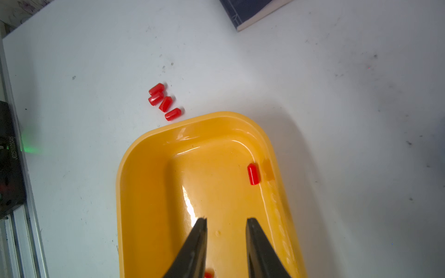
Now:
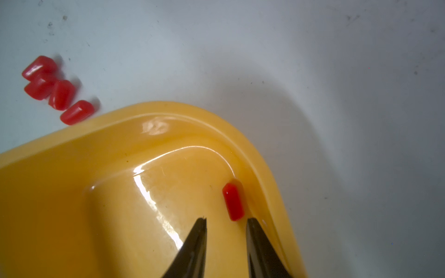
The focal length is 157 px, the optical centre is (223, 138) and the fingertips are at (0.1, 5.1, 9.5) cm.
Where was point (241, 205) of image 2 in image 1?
[257, 175]
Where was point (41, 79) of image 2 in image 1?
[158, 95]
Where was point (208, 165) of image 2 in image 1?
[239, 152]
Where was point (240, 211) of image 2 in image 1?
[256, 178]
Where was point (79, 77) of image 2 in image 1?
[175, 95]
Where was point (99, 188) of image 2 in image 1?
[174, 160]
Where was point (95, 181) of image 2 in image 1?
[173, 156]
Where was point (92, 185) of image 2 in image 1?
[171, 157]
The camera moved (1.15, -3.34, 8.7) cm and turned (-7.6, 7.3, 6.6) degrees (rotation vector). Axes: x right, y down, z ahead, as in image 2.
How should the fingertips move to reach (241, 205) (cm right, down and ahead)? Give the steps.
Same point in image 1: (257, 175)
Lens distortion: small
Corrected for the turn = (257, 175) rotated by (7.6, -7.3, -6.6) degrees = (239, 150)
Disparity in y = 150 − 205 = -55 px
Pixels from centre = 150 − 138 = 12 px
Depth = (focal length × move down − pixels from centre × move ahead) / disparity = (157 × (-3.34) − 12 × 8.7) / (-55) = (-524.38 − 104.4) / (-55) = -628.78 / (-55) = 11.4 cm
Right of the camera ≈ 1.3 cm
Down from the camera ≈ 4.6 cm
Offset = (right, down, depth) − fingertips = (1.3, 4.6, 11.4) − (0.1, 5.1, 9.5) = (1.2, -0.5, 1.9) cm
Between the fingers? no
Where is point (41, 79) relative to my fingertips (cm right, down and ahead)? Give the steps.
Same point in image 1: (158, 95)
Lens distortion: small
Corrected for the turn = (158, 95) rotated by (7.6, -7.3, -6.6) degrees = (123, 78)
Disparity in x = 123 − 41 = 82 px
Pixels from centre = 123 − 223 = -100 px
Depth = (focal length × move right − pixels from centre × move ahead) / disparity = (157 × 1.15 − (-100) × 8.7) / 82 = (180.55 − (-870)) / 82 = 1050.55 / 82 = 12.8 cm
Right of the camera ≈ -14.9 cm
Down from the camera ≈ -4.5 cm
Offset = (right, down, depth) − fingertips = (-14.9, -4.5, 12.8) − (0.1, 5.1, 9.5) = (-15.0, -9.6, 3.3) cm
Between the fingers? no
